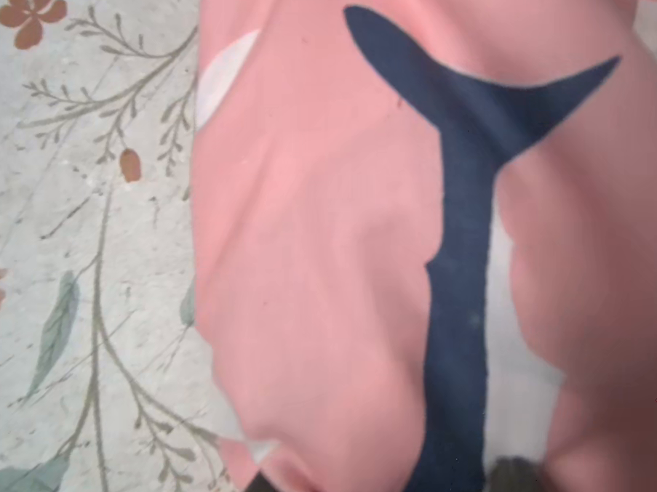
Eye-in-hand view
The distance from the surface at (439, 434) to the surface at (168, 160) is 101 mm.
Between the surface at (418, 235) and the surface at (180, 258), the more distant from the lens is the surface at (180, 258).
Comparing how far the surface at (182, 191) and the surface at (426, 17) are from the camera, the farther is the surface at (182, 191).
